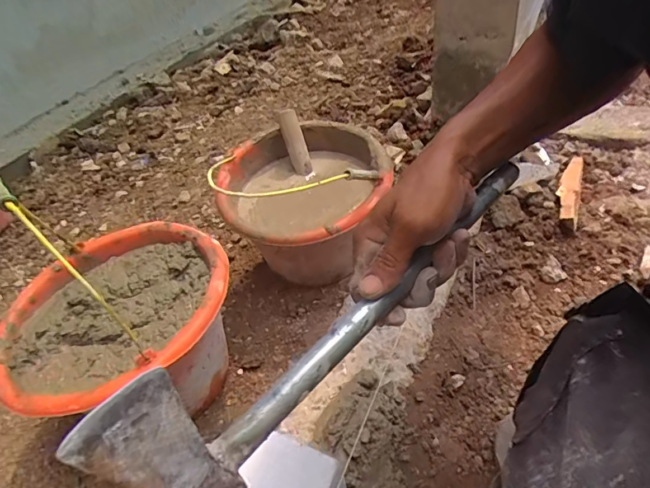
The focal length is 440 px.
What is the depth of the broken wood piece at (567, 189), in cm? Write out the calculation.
Edge pixels: (574, 156), (566, 232)
Physical span ≈ 15.2 cm
Apparent span = sqrt((574 - 566)^2 + (232 - 156)^2) = 76 px
Distance from the camera = focal length * physical span / apparent span = 440 * 15.2 / 76 = 88.0 cm
